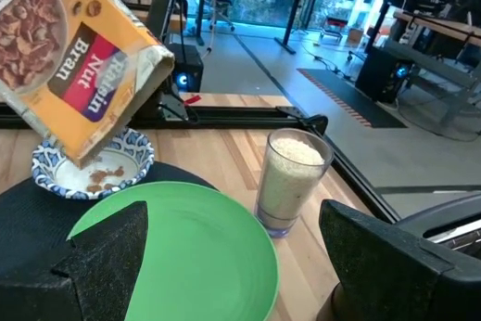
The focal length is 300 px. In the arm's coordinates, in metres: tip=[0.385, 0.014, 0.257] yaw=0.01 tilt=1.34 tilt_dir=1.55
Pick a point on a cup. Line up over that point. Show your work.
Cup: pixel (295, 166)
Where the gripper would land: below the image
Gap right in the image: about 0.098 m
Gap up in the image: about 0.221 m
Image right, in the arm's axes = (cos(yaw), sin(yaw)) = (cos(0.01), sin(0.01)) = (1.000, 0.010)
Image up, in the arm's axes = (-sin(yaw), cos(yaw)) = (-0.010, 1.000)
Move = gap right * image right + gap up * image up = 0.098 * (1.000, 0.010) + 0.221 * (-0.010, 1.000) = (0.096, 0.222) m
New position = tip + move = (0.385, 0.014) + (0.096, 0.222) = (0.481, 0.236) m
Length of the move = sqrt(0.096^2 + 0.222^2) = 0.242 m
Lined up already (within 0.02 m)? 0.242 >= 0.02, so no
